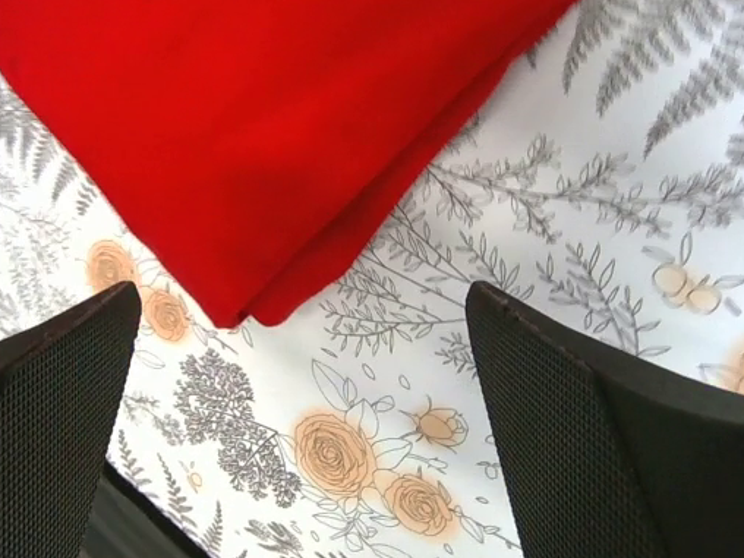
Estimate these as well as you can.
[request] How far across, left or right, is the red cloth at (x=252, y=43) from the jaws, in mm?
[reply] The left/right displacement of the red cloth at (x=252, y=43) relative to the tool tip is 18 millimetres to the left.
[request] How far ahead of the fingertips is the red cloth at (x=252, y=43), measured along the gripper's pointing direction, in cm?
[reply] The red cloth at (x=252, y=43) lies ahead of the gripper tips, along the gripper axis, by 9.7 centimetres.
